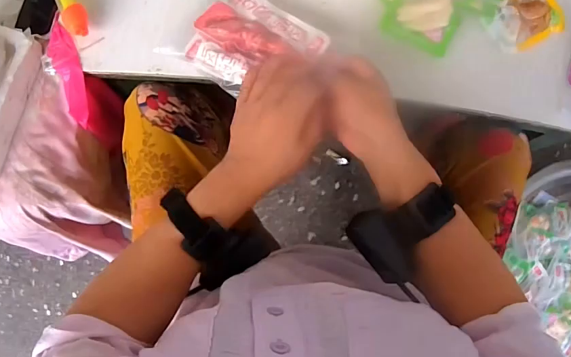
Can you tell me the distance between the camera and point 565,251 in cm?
80.5

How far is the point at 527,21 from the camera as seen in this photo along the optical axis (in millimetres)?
446

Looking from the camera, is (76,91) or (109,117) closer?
(76,91)

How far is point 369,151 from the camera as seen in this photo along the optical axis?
363mm

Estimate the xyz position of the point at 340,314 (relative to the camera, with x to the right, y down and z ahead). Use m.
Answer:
(0.039, 0.097, 0.284)

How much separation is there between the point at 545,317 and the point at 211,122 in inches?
31.97

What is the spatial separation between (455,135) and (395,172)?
23.0 centimetres

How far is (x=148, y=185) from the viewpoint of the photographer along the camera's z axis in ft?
1.48

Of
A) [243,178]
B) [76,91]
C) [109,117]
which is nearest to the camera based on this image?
[243,178]

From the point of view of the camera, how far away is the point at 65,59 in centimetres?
44.4

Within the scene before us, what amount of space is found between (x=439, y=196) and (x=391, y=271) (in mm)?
79

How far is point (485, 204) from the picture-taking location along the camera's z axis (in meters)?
0.45

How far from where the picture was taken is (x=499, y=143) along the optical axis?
1.526 ft

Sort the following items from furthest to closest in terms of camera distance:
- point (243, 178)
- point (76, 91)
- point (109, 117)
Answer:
point (109, 117) > point (76, 91) > point (243, 178)

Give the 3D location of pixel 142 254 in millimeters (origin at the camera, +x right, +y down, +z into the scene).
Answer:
(-118, 62, 323)

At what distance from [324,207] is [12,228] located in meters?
0.62

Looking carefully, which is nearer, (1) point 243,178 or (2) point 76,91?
(1) point 243,178

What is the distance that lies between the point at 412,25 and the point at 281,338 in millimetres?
364

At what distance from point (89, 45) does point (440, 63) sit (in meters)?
0.42

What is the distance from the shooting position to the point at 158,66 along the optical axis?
447 mm

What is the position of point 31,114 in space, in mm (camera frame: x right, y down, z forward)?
(-345, -87, 483)

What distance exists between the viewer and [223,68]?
16.93 inches
